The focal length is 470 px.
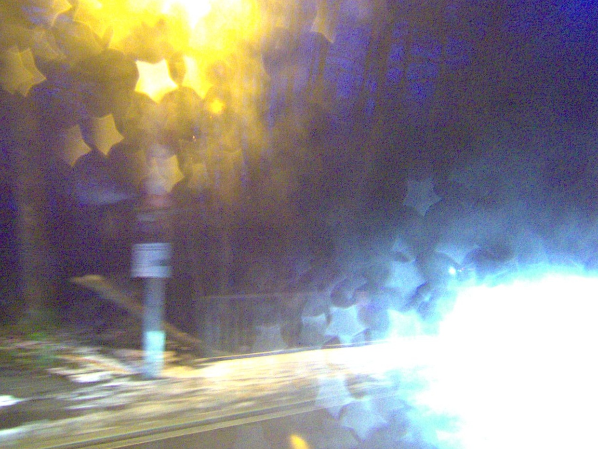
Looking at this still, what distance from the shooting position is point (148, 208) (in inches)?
237

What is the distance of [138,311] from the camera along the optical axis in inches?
328

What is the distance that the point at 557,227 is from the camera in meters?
17.3

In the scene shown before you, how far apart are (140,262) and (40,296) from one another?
166 inches

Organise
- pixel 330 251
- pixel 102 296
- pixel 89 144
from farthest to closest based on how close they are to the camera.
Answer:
pixel 330 251, pixel 89 144, pixel 102 296

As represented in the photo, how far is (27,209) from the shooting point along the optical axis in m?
8.59

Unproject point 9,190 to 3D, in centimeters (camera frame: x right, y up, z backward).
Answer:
(-537, 61, -845)

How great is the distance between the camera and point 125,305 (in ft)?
26.6

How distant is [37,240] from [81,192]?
14.4 meters

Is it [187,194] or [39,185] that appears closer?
[39,185]

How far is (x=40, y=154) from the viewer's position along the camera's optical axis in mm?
8776

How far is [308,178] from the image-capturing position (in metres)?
21.8

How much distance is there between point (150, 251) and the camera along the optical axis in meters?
5.91

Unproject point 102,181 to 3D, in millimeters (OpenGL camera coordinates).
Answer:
(-9328, 1977, -21894)

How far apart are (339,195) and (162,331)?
696 inches

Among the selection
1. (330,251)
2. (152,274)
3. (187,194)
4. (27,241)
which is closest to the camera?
(152,274)

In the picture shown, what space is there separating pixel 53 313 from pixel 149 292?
447cm

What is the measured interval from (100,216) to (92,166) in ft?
7.86

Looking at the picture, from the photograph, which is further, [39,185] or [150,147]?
[39,185]

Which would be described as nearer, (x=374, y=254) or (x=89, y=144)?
(x=89, y=144)

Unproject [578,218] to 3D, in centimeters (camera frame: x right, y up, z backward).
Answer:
(898, 15, -1613)

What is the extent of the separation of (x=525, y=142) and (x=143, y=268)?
47.0ft

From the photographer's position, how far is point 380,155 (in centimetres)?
3331
